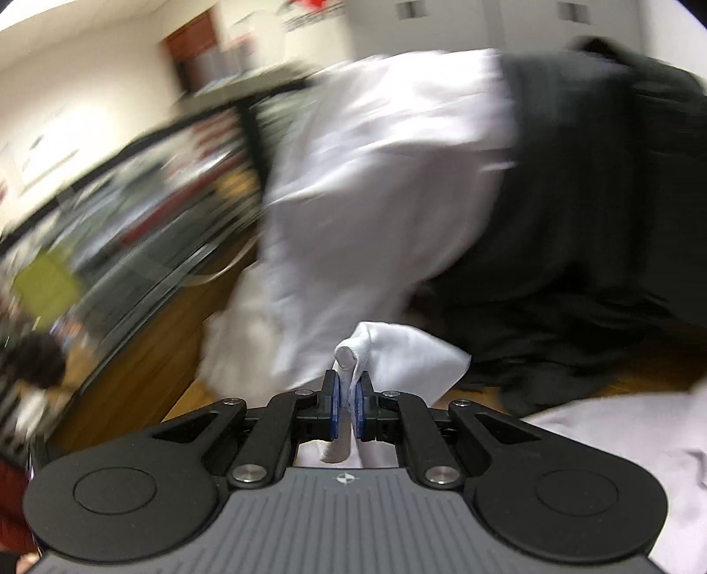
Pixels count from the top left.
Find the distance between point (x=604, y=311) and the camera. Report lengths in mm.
300
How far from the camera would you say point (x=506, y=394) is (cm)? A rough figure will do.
35
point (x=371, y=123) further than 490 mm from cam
No.
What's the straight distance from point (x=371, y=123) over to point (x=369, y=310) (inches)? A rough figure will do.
7
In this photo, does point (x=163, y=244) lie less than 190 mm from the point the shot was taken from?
No.
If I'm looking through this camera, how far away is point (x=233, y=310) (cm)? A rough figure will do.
43
